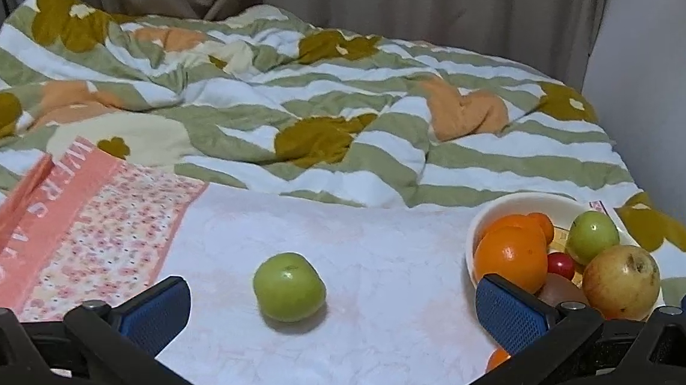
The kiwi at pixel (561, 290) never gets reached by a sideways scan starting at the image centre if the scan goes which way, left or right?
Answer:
Left.
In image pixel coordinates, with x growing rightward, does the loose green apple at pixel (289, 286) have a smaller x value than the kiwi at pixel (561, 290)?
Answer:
Yes.
